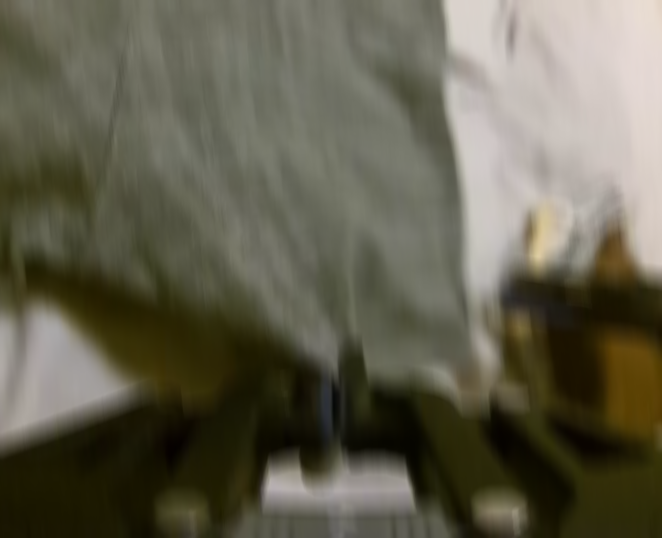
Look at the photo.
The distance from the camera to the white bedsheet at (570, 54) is 50 centimeters.
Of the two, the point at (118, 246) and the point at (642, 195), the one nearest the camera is the point at (118, 246).
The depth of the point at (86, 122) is 14 centimeters.
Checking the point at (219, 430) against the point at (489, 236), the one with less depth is the point at (219, 430).
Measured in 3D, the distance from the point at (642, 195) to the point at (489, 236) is 36 centimeters.
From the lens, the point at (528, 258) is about 40 centimeters away.
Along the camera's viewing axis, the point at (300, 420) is 10 centimeters out.
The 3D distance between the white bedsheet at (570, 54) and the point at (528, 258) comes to 26 centimeters.
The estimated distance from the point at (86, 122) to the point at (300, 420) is 10 centimeters.
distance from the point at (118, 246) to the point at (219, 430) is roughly 8 centimeters
